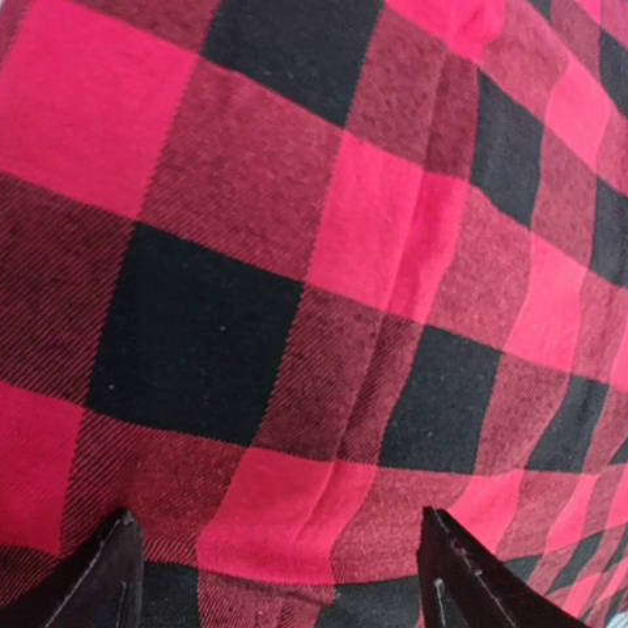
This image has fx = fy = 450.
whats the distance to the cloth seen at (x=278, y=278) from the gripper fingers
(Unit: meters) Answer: 0.058 m
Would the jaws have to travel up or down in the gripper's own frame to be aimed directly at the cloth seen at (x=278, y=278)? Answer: up
